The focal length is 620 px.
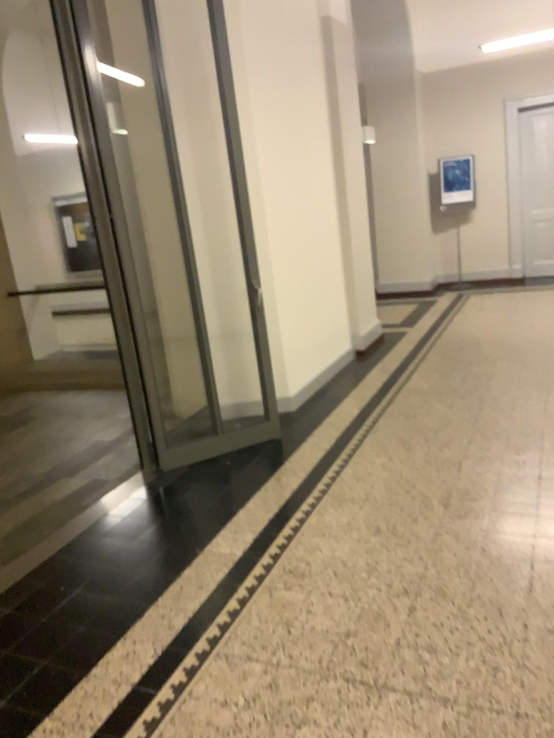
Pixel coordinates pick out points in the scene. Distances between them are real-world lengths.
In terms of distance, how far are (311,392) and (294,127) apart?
207cm

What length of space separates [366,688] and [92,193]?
2827mm

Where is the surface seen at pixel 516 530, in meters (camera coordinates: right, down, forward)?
(1.05, 0.74, 2.71)

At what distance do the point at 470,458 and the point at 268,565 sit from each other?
1.40m

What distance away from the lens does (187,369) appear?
4.59 metres

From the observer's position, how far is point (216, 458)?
3.93 metres

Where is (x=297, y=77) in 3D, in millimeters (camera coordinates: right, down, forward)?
(168, -2208, 4844)

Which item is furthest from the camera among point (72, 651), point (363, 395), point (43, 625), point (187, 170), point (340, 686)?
point (363, 395)

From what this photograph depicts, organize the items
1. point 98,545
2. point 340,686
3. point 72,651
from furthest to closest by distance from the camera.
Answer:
point 98,545, point 72,651, point 340,686

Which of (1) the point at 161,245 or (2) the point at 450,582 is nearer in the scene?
(2) the point at 450,582

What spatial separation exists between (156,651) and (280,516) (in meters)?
1.01

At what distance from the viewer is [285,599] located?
8.01ft

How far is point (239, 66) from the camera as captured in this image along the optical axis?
4059 millimetres

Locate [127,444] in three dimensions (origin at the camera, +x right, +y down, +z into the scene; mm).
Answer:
(-1070, 598, 4473)

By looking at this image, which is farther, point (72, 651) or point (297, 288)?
point (297, 288)

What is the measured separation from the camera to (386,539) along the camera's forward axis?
2.77m

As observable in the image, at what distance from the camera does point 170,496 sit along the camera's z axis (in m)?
3.48

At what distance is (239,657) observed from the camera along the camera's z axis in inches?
85.0

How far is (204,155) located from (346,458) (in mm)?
2250

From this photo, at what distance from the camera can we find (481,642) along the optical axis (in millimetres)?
2094

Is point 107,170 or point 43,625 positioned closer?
point 43,625

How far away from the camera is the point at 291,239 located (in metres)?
4.80

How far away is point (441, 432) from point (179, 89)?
2.82 meters
